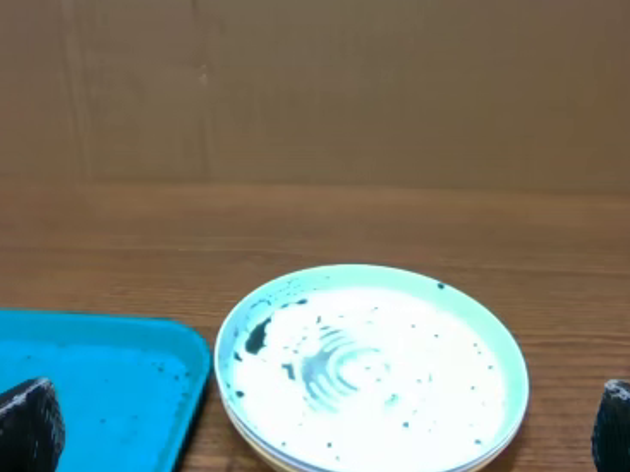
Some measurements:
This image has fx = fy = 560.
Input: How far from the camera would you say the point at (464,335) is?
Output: 14.8in.
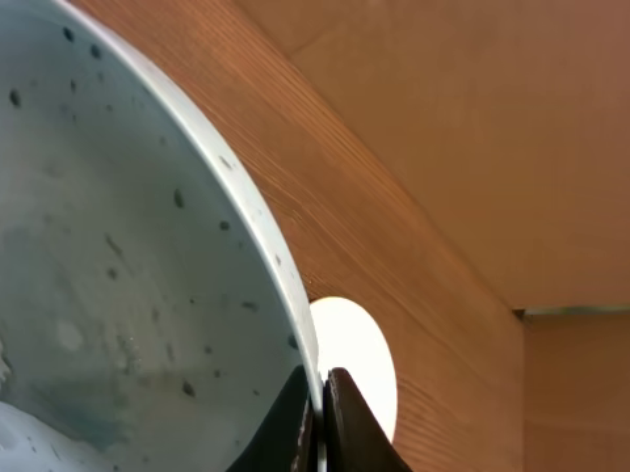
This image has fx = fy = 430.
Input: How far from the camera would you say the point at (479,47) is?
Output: 16.6in.
